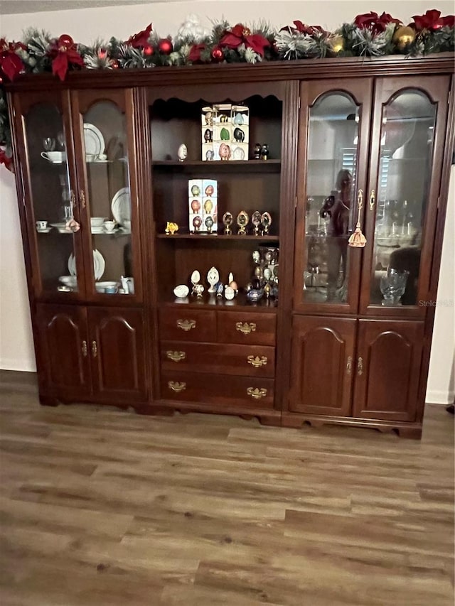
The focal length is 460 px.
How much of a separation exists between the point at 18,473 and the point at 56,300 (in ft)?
3.21

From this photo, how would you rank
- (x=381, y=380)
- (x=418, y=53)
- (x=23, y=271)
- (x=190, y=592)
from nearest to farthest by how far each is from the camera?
(x=190, y=592) < (x=418, y=53) < (x=381, y=380) < (x=23, y=271)

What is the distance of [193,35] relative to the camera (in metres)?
2.24

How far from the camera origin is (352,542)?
1.82 m

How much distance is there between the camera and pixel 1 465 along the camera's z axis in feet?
7.63

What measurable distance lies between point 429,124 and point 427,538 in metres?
1.85

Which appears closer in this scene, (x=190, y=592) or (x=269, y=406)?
(x=190, y=592)

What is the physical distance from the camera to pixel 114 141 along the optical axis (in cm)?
251

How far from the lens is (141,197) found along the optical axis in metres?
2.48

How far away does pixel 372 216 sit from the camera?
2.27 metres

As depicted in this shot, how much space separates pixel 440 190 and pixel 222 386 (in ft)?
5.11

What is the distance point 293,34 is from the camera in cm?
212

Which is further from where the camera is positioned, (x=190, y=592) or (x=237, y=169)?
(x=237, y=169)

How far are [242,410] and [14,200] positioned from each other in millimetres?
2126

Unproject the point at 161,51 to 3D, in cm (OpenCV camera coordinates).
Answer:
(-33, -125, 226)

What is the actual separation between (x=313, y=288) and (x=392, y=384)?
67cm

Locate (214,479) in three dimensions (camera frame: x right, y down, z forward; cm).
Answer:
(-6, 85, 220)

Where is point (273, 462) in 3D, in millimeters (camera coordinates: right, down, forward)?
(234, 812, 2328)

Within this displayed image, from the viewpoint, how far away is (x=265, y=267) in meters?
2.76

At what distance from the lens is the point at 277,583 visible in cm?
163

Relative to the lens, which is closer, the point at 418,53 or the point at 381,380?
the point at 418,53

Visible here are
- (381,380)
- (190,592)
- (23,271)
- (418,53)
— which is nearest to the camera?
(190,592)

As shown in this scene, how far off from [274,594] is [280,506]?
445 millimetres
